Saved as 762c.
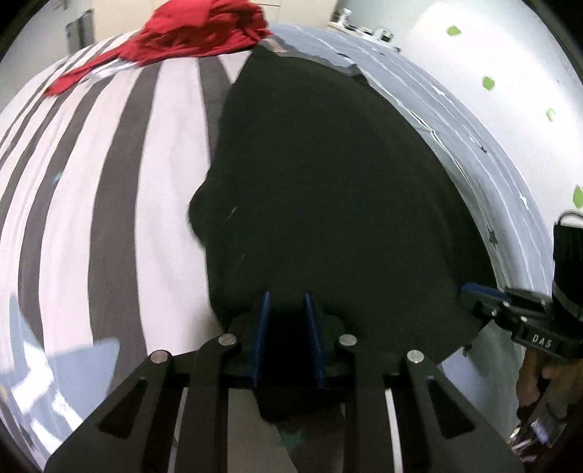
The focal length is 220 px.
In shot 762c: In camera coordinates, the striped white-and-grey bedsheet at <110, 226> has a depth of 118 mm.
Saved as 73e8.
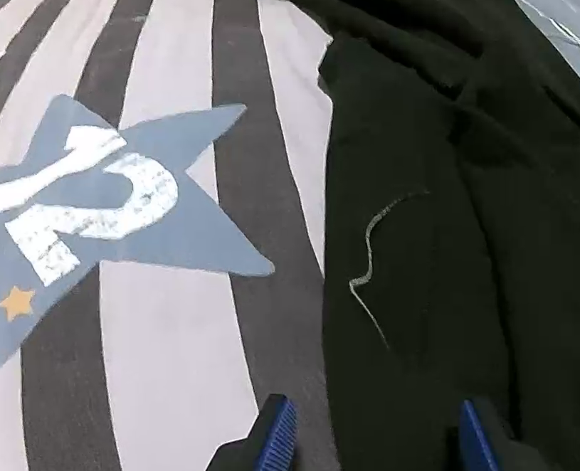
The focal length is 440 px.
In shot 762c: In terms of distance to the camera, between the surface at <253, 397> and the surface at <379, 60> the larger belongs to the surface at <379, 60>.
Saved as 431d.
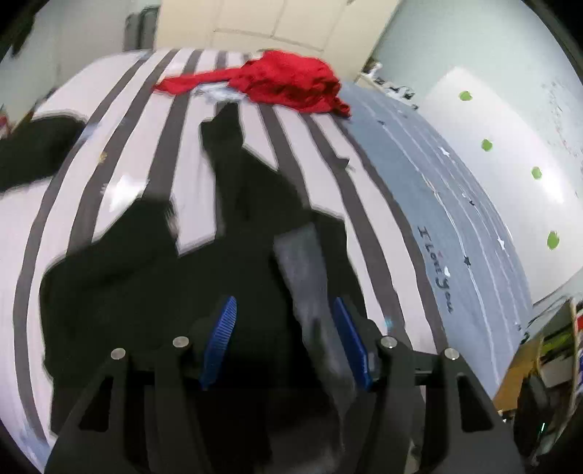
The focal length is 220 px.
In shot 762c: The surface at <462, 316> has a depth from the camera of 138 mm.
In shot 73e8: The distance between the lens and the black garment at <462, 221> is 213 mm.
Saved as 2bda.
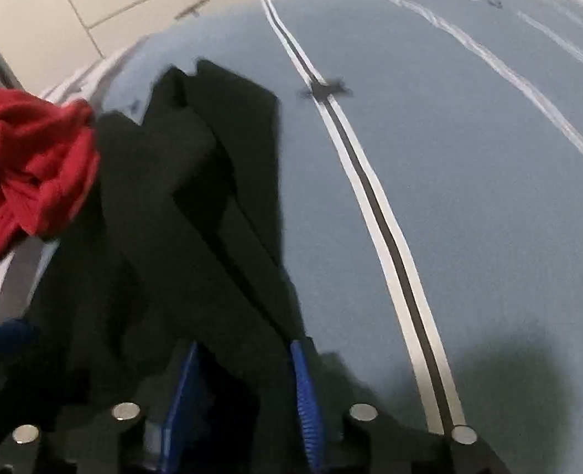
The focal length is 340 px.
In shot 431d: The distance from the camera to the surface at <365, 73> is 1363 mm.
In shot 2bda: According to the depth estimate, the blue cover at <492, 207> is 154 mm from the camera.
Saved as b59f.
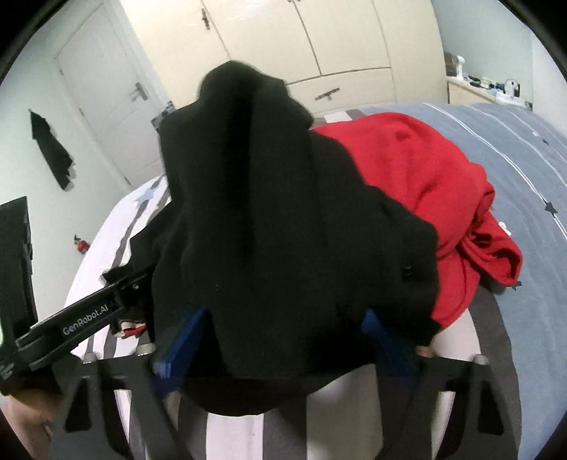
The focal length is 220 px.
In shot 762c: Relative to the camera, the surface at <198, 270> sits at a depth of 122 mm.
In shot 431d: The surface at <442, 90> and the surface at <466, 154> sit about 504 mm from each other.
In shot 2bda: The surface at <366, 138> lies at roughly 203 mm from the camera.
